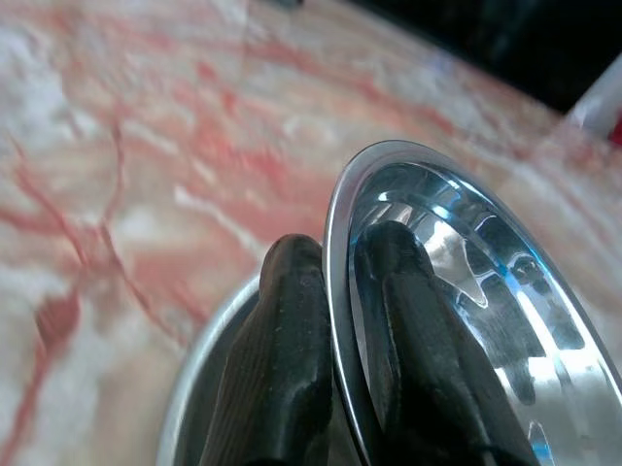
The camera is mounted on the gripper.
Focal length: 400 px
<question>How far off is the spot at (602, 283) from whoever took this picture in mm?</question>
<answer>Along the camera's viewing axis, the spot at (602, 283) is 324 mm out.</answer>
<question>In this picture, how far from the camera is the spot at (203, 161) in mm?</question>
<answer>The spot at (203, 161) sits 242 mm from the camera.</answer>
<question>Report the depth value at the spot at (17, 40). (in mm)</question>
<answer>Measured from the camera, the spot at (17, 40) is 262 mm away.</answer>
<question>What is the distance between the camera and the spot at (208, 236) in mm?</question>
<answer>The estimated depth of the spot at (208, 236) from the camera is 202 mm.</answer>
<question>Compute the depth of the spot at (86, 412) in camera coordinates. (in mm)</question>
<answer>The distance between the camera and the spot at (86, 412) comes out to 128 mm.</answer>
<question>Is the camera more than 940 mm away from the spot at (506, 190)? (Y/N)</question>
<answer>N</answer>
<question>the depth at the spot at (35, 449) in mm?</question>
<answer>The camera depth at the spot at (35, 449) is 117 mm.</answer>
